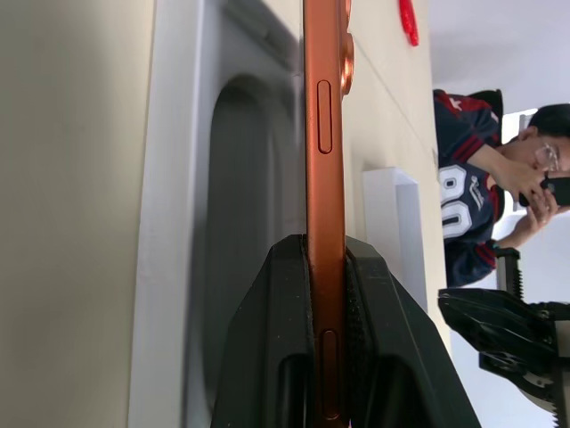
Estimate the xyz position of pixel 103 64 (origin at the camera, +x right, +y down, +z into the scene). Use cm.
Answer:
(-4.9, -4.1, 9.4)

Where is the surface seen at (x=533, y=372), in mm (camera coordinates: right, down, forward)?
(136, 86, 190)

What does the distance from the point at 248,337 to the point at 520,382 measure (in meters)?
0.210

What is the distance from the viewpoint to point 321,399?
0.236ft

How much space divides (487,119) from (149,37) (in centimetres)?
104.7

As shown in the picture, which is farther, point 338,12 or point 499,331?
point 499,331

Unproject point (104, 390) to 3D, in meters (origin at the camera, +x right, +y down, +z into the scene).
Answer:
(-0.046, 0.045, 0.088)

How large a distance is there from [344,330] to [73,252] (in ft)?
0.219

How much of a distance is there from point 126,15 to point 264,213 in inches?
3.29

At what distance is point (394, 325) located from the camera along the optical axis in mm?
60

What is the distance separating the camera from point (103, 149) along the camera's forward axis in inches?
3.65

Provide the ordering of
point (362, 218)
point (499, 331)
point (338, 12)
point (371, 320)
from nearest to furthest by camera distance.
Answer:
point (371, 320)
point (338, 12)
point (499, 331)
point (362, 218)

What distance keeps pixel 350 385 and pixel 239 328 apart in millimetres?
27

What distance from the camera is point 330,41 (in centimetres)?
8.0

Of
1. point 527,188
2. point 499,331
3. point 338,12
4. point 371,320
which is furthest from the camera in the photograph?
point 527,188

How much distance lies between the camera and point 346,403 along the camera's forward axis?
72 millimetres

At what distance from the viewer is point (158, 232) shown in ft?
0.314

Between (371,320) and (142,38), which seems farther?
(142,38)

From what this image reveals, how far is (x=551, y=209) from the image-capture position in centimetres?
80.7

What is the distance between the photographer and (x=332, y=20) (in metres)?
0.081

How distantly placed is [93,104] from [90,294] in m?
0.049

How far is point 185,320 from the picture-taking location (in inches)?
3.48
